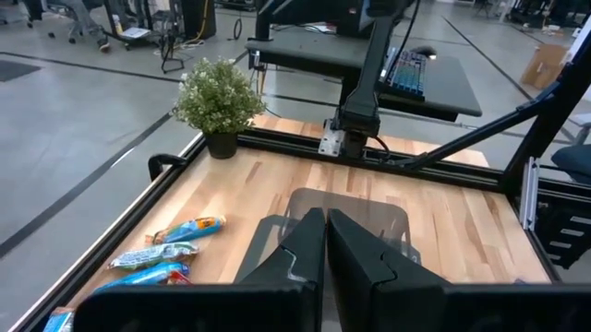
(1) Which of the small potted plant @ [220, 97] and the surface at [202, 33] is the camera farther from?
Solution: the surface at [202, 33]
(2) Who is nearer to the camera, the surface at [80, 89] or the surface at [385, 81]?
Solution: the surface at [385, 81]
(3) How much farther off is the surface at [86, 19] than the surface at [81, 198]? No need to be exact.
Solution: approximately 1.8 m
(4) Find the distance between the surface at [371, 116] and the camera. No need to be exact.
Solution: approximately 0.6 m
